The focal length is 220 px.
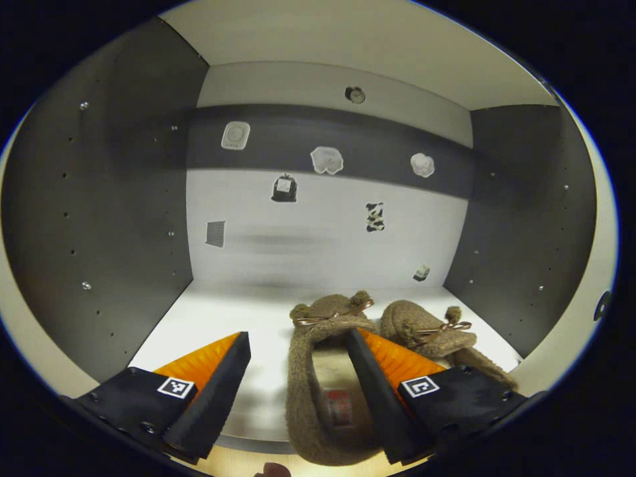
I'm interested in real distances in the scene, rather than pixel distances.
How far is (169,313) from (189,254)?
0.392ft

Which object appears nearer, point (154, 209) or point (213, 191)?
point (154, 209)

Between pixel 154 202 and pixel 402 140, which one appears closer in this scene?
pixel 154 202

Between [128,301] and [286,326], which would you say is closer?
[128,301]

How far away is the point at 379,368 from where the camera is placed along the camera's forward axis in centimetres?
9.3

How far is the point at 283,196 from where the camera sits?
11.70 inches

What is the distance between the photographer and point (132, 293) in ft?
0.480

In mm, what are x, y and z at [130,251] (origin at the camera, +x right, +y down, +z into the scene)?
(-180, 14, 146)

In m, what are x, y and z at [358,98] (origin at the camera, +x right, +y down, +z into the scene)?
(0.066, -0.236, 0.248)

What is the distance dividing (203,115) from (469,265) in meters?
0.545

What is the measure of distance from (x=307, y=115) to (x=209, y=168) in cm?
16.6

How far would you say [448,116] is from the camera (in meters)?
0.267

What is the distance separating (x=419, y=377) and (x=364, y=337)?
65 millimetres

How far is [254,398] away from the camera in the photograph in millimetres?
128

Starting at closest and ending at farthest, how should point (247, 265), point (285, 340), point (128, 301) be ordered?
1. point (128, 301)
2. point (285, 340)
3. point (247, 265)

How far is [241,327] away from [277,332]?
0.045 metres

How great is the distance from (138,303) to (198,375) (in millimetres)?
153

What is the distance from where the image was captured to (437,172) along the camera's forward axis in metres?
0.314

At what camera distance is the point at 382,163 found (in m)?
0.297

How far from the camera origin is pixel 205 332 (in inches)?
7.95

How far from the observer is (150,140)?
145 mm

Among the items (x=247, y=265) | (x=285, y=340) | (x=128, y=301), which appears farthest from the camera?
(x=247, y=265)

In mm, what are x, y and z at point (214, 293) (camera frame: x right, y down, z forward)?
(-159, 97, 291)
